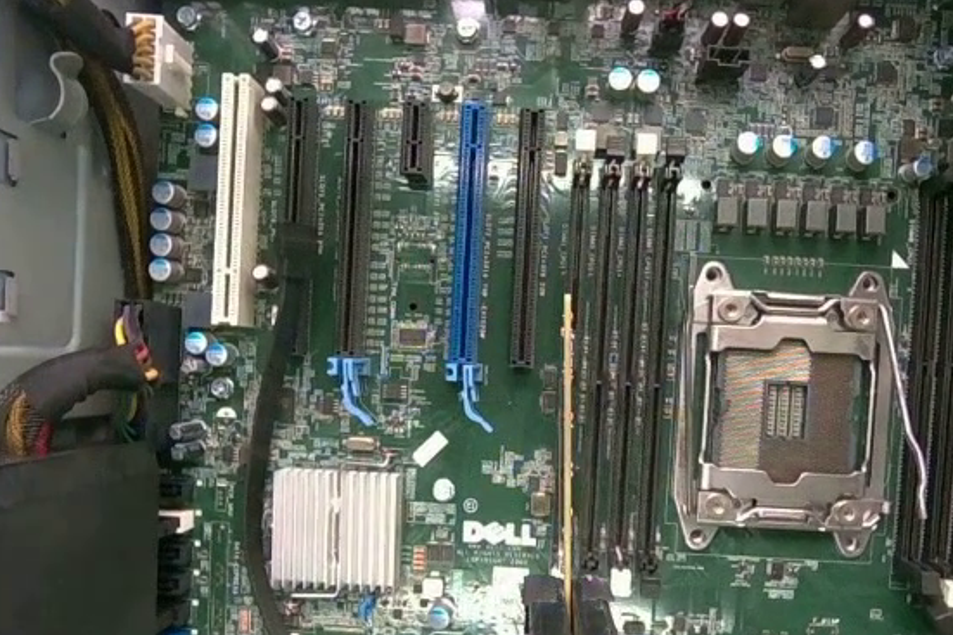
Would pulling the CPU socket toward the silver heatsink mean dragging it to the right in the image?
No
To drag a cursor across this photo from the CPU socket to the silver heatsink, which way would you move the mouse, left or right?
Left
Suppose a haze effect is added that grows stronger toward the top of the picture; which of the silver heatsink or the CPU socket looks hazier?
The CPU socket
